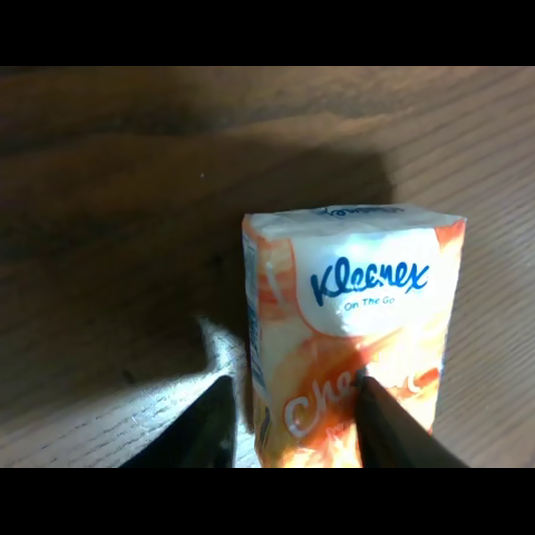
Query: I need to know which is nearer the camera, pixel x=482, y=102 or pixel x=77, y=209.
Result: pixel x=77, y=209
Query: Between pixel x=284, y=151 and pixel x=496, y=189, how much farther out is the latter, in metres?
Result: 0.030
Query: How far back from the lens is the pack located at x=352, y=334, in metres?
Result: 0.080
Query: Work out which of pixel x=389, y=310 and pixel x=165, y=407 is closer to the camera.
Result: pixel x=389, y=310
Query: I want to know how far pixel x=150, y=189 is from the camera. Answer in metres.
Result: 0.085
